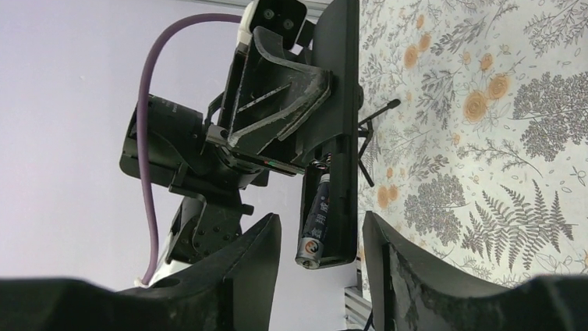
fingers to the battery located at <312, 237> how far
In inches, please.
0.5
